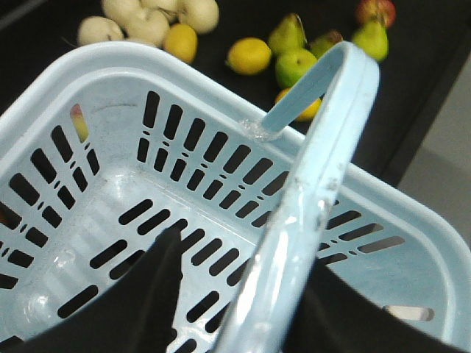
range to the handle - 6.6cm
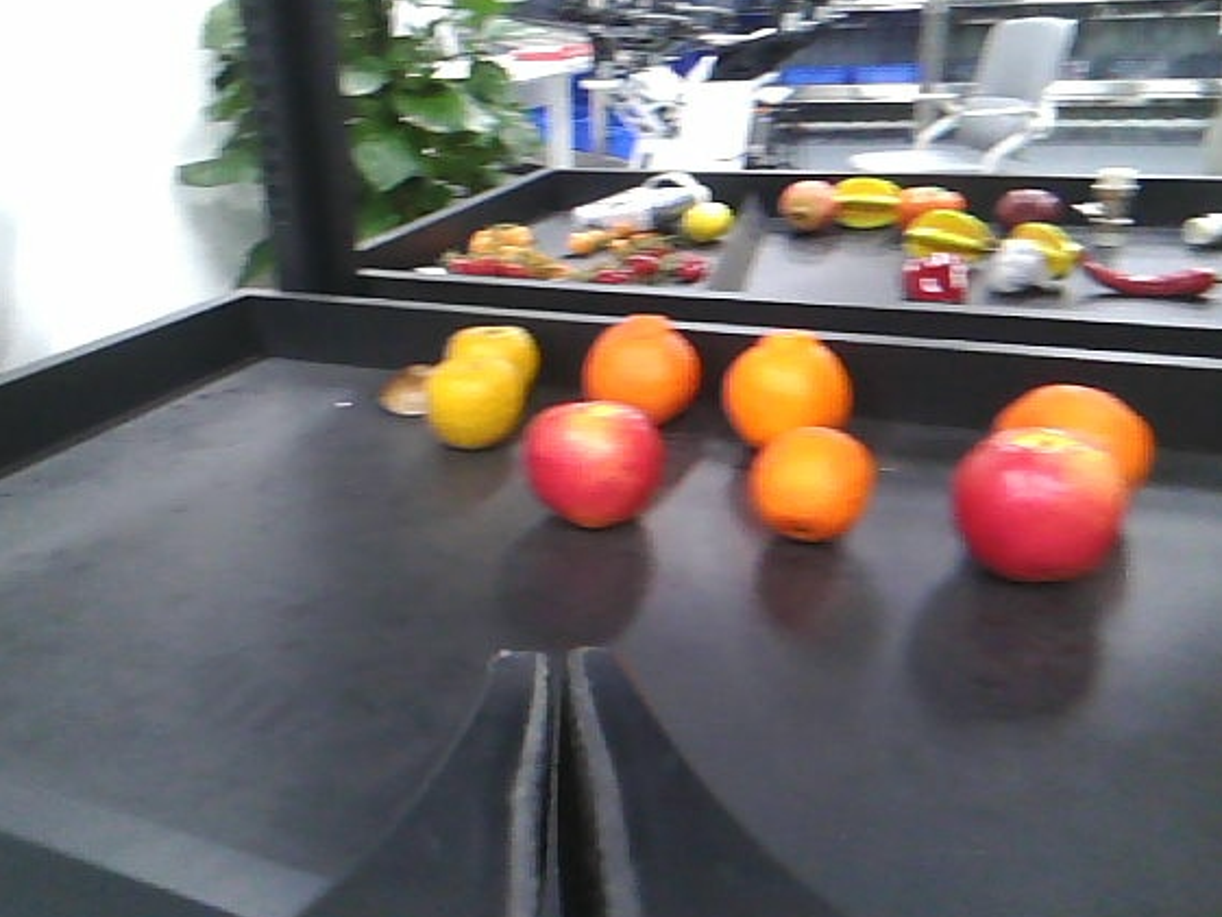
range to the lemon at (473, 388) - 88.6cm
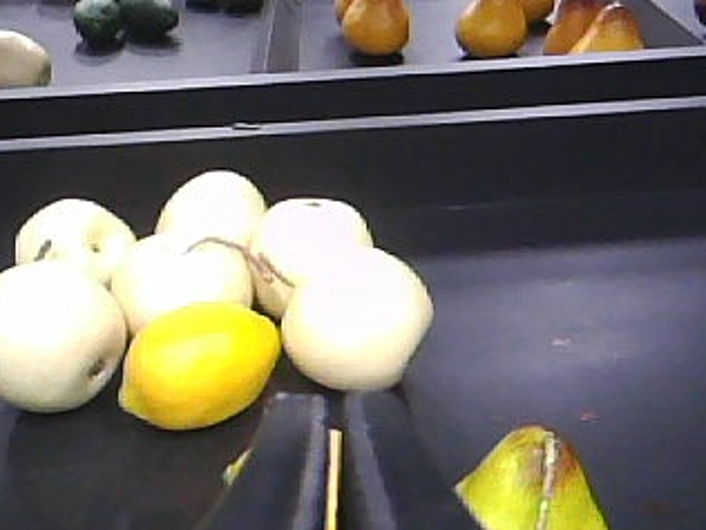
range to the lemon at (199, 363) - 58.2cm
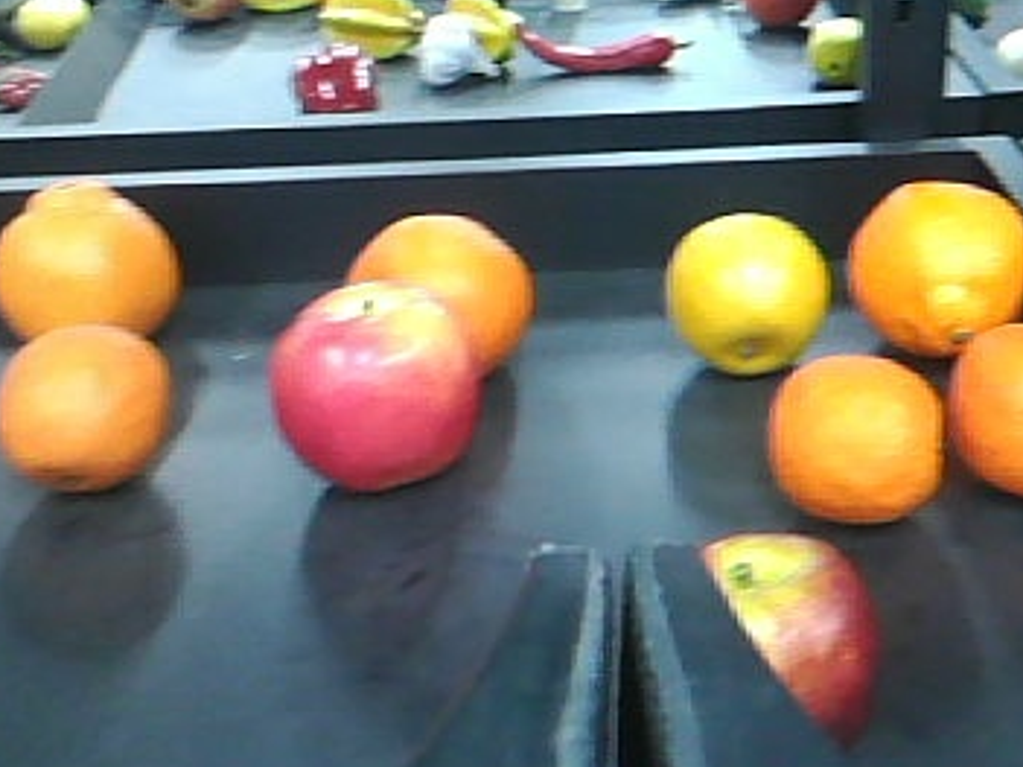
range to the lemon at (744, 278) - 72.5cm
